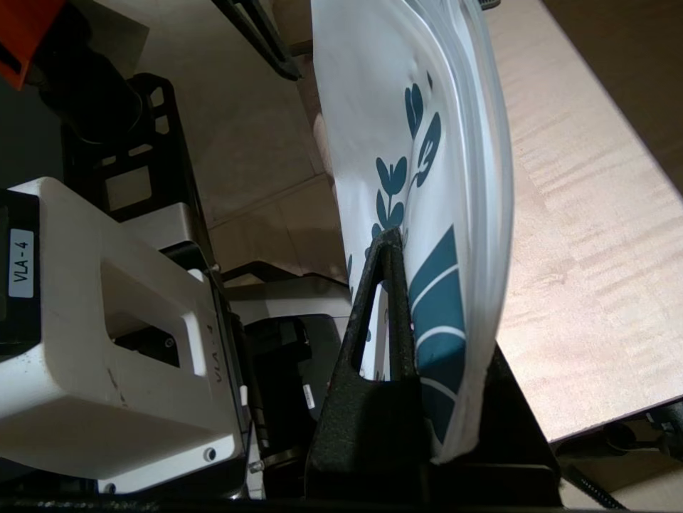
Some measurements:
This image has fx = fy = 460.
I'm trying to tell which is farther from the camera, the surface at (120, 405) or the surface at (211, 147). the surface at (211, 147)
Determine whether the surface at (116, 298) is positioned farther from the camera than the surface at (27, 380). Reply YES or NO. YES
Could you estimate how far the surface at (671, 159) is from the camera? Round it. approximately 0.29 meters
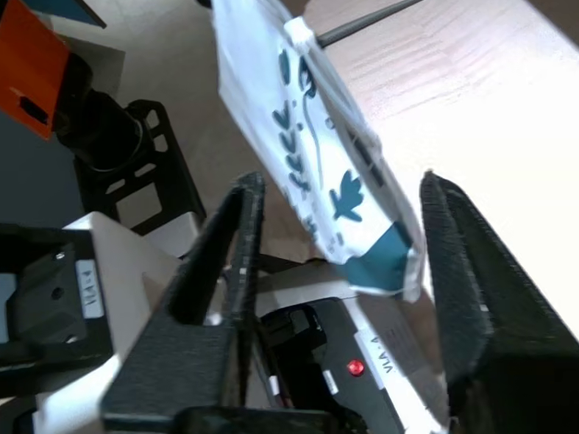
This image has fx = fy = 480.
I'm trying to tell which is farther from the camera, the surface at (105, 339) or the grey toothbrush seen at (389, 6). the grey toothbrush seen at (389, 6)
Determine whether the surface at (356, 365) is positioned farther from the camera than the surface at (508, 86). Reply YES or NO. YES
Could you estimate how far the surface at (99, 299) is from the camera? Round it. approximately 0.30 meters
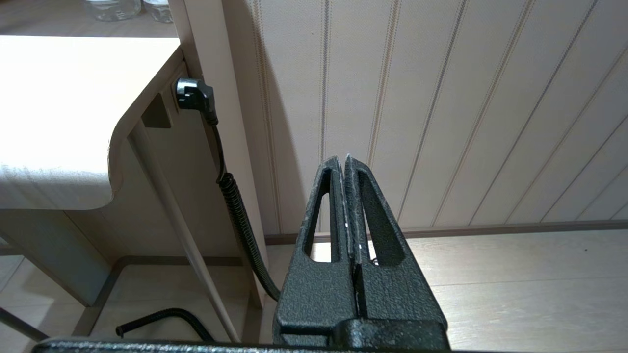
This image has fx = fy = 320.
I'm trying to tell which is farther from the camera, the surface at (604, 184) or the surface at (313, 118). the surface at (604, 184)
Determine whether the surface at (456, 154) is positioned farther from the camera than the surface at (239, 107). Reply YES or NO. YES
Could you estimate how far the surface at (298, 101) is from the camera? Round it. approximately 0.61 meters
